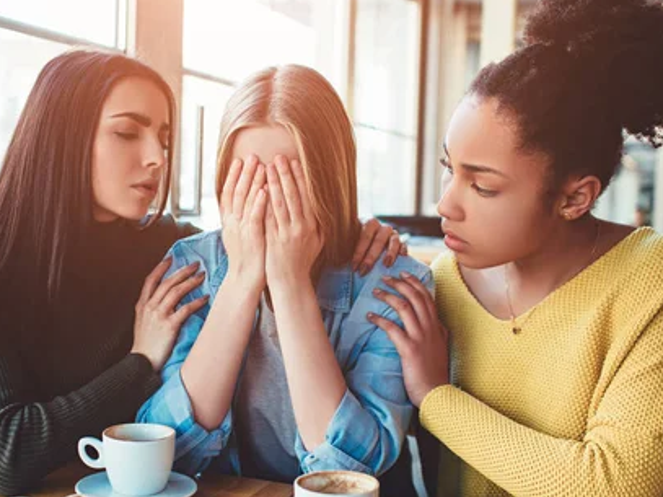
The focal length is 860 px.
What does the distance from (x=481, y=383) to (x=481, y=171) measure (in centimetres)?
30

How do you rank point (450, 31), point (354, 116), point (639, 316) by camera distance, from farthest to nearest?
point (450, 31)
point (354, 116)
point (639, 316)

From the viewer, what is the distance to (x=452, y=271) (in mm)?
1347

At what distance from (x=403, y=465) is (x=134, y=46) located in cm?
112

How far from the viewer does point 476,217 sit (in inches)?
45.6

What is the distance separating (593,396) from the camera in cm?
113

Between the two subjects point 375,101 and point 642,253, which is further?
point 375,101

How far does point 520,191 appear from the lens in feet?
3.78

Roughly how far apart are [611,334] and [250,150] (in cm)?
54

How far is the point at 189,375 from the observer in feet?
3.74

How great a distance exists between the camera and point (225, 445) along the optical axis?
1.21 m

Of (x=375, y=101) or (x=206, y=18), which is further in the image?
(x=375, y=101)

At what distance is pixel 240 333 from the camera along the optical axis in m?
1.15

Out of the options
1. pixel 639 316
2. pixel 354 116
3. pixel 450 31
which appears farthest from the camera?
pixel 450 31

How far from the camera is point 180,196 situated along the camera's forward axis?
2110 mm

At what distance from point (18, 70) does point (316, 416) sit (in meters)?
1.00

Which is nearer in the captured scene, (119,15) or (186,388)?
(186,388)

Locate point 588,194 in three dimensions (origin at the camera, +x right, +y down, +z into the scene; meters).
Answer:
(0.35, -0.07, 1.19)

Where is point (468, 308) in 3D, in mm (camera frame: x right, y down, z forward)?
(203, 90, 1282)

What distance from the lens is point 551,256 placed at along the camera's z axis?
1.24m

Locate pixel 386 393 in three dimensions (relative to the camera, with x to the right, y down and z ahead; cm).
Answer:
(7, 19, 115)

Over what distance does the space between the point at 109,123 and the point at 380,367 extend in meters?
0.53

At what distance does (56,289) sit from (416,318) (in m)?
0.51
